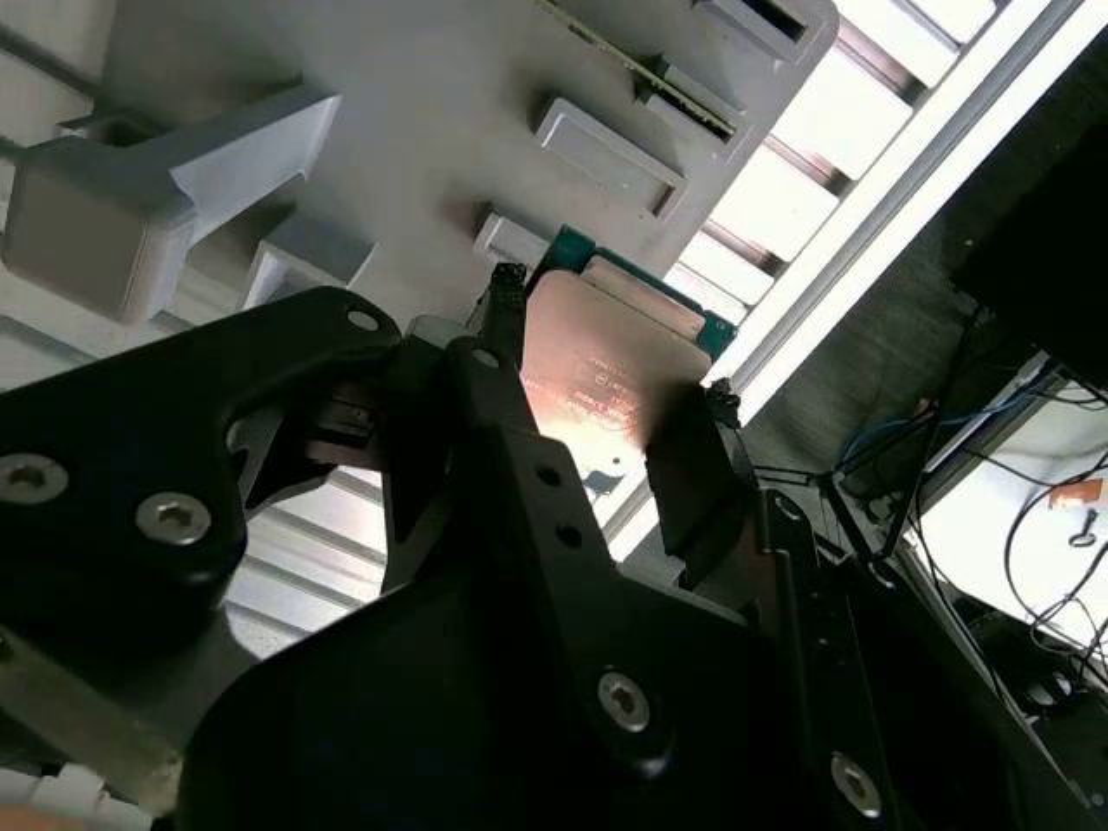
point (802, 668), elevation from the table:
224mm
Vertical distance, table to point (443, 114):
0mm
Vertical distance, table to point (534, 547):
219mm
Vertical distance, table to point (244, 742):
241mm
